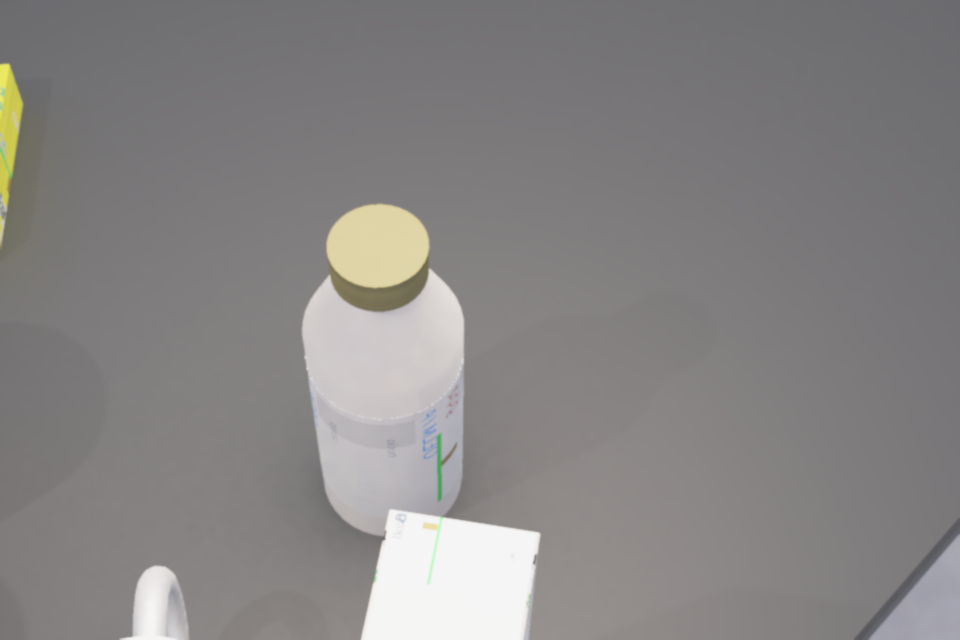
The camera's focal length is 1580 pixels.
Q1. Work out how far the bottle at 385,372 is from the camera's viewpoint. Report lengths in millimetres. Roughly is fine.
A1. 483 mm

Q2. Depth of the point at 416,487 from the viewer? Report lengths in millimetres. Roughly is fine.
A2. 544 mm

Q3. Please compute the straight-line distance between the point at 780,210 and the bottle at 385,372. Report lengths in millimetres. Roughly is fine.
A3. 239 mm

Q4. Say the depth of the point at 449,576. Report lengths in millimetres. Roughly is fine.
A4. 398 mm

